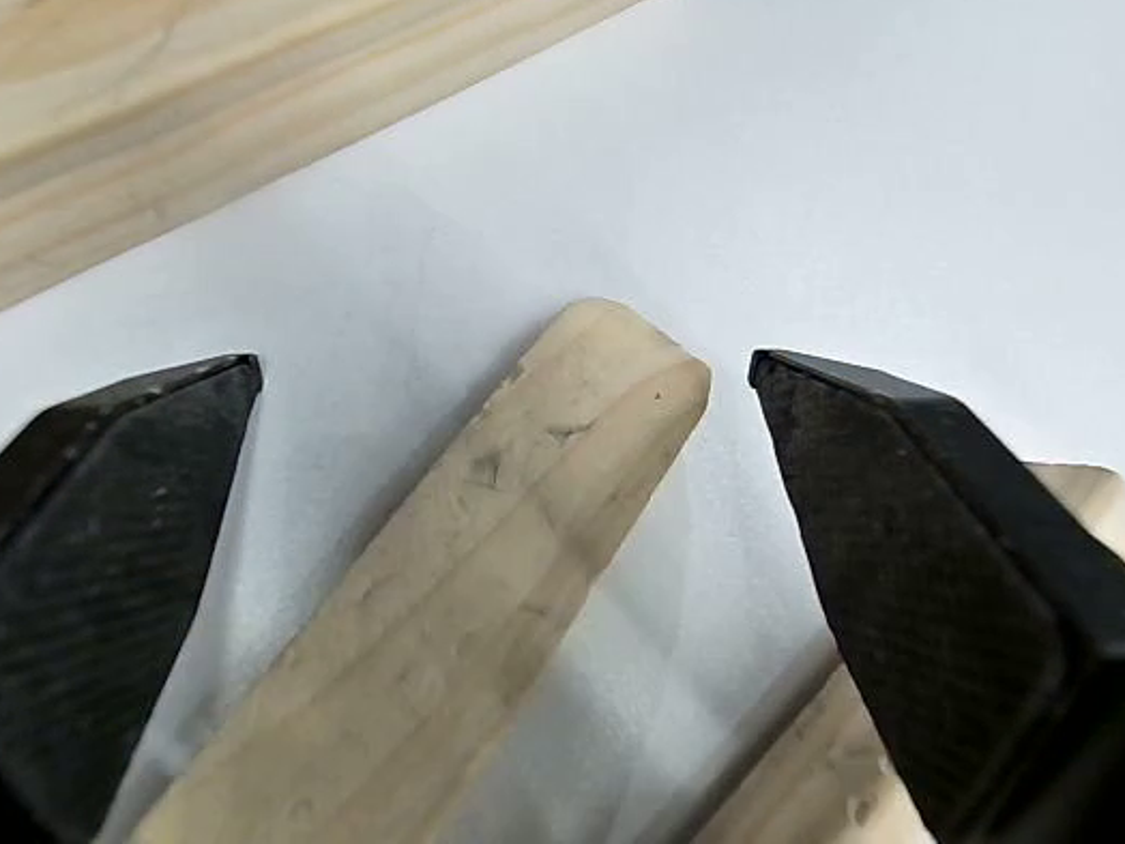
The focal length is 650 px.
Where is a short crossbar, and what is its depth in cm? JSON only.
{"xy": [486, 522], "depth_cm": 8.5}
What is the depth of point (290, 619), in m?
0.09
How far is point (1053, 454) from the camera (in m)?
0.12
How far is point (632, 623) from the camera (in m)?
0.10
